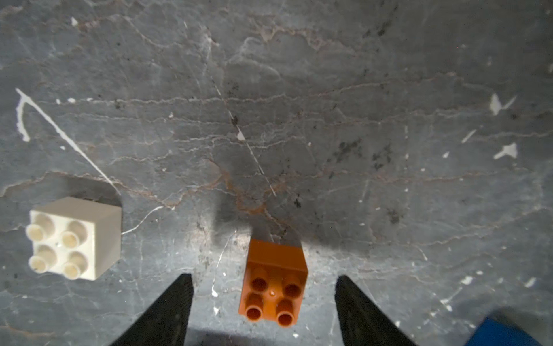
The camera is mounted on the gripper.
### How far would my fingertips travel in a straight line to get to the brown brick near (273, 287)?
approx. 5 millimeters

